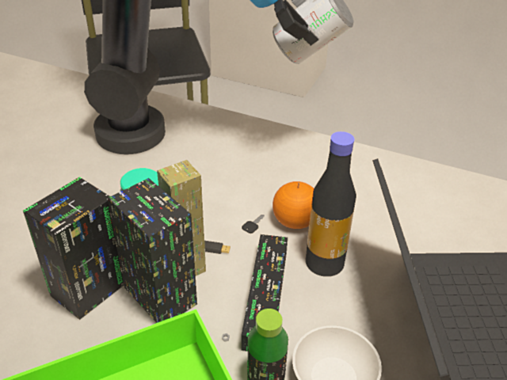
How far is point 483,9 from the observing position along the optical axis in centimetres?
376.2

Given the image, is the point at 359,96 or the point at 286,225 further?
the point at 359,96

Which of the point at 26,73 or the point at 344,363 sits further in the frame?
the point at 26,73

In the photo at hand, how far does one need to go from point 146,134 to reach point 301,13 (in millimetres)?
372

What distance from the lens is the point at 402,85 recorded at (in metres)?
3.00

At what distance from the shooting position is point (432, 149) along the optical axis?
2578mm

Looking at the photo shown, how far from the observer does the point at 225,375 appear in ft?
2.19

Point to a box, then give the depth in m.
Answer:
[264, 281], 0.812 m

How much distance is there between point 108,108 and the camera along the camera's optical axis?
1.04 meters

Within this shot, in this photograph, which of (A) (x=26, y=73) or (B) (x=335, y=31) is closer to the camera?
(B) (x=335, y=31)

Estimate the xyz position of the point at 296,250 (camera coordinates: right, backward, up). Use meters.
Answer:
(0.067, -0.908, -0.095)

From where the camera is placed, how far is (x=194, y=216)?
788mm

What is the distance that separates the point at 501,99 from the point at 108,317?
2633 millimetres

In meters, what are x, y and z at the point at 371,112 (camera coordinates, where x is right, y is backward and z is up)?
(0.570, -2.797, 0.372)

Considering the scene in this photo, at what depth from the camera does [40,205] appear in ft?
2.39

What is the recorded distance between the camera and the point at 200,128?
116.0cm

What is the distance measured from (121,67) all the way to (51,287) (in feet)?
1.31

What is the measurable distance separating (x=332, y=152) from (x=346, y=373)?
28.2cm
